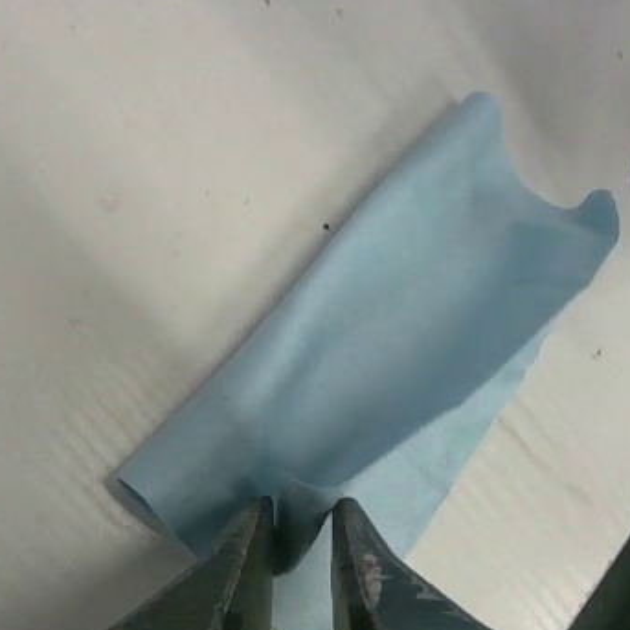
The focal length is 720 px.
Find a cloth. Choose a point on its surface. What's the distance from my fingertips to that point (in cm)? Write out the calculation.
Where the fingertips would meet: at (299, 513), depth ≈ 14.9 cm
Cloth: at (392, 349), depth ≈ 17.4 cm
Forward = object depth − fingertip depth = 17.4 − 14.9 = 2.5 cm
Right of the fingertips ≈ 2.2 cm
Down from the fingertips ≈ -3.6 cm
Distance = √(forward² + right² + down²) = √(2.5² + 2.2² + (-3.6)²) = 4.9 cm
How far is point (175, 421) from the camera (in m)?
0.147
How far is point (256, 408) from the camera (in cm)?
15.3
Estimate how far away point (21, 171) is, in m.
0.141
